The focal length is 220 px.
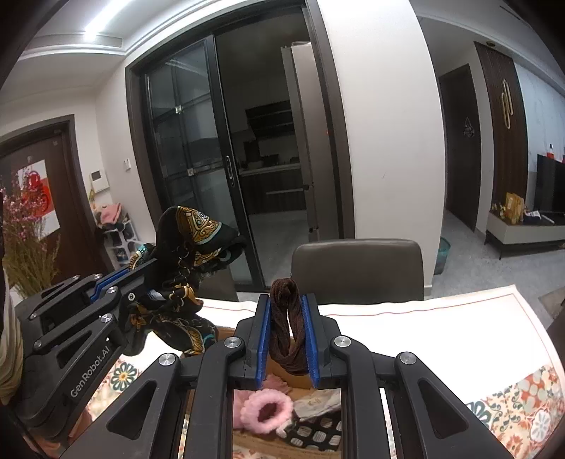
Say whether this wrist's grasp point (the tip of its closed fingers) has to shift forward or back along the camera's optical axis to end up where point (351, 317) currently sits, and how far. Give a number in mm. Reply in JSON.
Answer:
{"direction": "forward", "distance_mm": 338}

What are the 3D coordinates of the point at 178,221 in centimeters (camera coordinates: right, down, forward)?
(-7.3, -1.4, 13.4)

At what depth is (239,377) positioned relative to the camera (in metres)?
0.064

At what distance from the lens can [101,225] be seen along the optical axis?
1.408 meters

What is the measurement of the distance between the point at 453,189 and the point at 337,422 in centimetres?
344.2

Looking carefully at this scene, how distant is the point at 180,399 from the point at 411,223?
1384 millimetres

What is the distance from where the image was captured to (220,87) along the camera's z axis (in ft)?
3.608

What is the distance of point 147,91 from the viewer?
116.5 centimetres

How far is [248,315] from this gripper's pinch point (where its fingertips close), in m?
0.438

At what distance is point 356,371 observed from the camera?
0.198 ft

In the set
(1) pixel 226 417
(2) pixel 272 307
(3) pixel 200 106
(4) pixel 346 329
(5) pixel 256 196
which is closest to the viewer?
(1) pixel 226 417

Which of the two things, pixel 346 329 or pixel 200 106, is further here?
pixel 200 106

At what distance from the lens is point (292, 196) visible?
324.9cm

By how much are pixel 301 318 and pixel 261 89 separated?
3.551m

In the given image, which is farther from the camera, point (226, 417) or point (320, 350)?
point (320, 350)

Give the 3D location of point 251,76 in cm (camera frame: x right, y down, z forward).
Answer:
(-53.7, -257.7, 259.8)

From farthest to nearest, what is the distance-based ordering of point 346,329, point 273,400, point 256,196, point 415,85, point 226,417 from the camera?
point 256,196 → point 415,85 → point 346,329 → point 273,400 → point 226,417

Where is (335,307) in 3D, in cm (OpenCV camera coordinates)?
(11.9, 15.5, 50.2)

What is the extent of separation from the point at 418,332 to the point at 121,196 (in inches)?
87.63

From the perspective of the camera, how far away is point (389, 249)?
533mm

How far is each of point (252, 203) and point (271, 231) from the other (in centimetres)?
77.2

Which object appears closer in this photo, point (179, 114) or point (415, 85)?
point (415, 85)

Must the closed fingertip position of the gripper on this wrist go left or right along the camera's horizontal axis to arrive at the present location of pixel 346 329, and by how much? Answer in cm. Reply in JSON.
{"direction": "right", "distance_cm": 13.2}

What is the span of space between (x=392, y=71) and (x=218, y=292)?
134.4 cm

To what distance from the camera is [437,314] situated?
0.402 m

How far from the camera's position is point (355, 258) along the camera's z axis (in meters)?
0.559

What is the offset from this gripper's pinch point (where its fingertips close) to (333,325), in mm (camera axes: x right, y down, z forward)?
(20, -1, -40)
